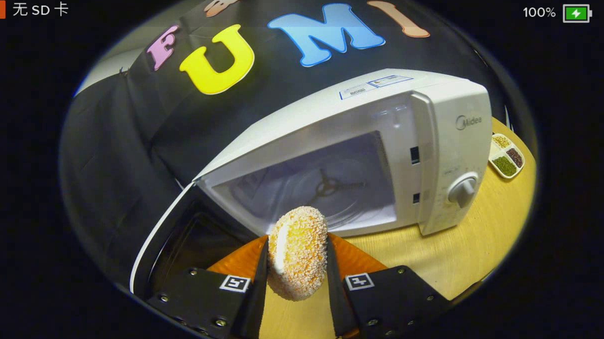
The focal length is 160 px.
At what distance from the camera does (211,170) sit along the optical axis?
20.1cm

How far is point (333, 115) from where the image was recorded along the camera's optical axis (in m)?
0.122

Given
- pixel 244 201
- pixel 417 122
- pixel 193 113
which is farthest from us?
pixel 193 113

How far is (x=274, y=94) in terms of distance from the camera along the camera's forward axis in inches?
19.15

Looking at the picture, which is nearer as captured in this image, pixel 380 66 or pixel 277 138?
pixel 277 138

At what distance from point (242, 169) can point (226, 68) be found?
1.705 ft

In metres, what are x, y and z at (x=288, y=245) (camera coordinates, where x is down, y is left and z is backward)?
(0.064, 0.010, -0.107)

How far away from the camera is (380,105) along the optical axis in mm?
107

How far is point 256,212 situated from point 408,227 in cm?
29.6

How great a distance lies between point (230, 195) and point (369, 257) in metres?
0.240

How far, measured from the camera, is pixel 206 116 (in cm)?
54.1

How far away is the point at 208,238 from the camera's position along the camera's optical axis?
0.651 ft

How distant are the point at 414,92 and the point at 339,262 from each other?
0.499 feet

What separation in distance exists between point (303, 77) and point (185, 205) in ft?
1.676

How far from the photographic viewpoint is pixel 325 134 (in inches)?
5.35

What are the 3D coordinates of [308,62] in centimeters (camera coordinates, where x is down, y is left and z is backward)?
(-39.5, -2.4, -41.0)

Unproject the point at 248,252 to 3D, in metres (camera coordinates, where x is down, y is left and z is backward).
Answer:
(0.070, 0.039, -0.099)

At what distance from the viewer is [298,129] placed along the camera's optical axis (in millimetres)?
136

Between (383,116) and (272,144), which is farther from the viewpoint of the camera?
(272,144)

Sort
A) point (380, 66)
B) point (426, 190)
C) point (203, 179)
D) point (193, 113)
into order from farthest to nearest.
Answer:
point (193, 113)
point (380, 66)
point (203, 179)
point (426, 190)

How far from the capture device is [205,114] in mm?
536

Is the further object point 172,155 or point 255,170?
point 172,155

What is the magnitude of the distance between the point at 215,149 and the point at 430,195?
736 mm
